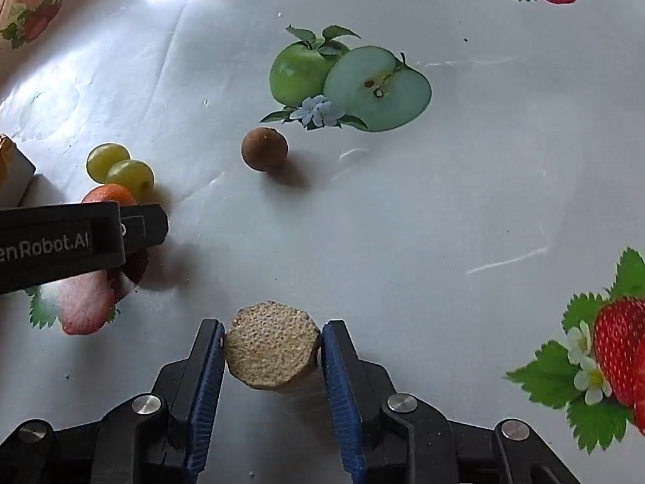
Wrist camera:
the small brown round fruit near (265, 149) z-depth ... 175 mm
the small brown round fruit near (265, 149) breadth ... 22 mm
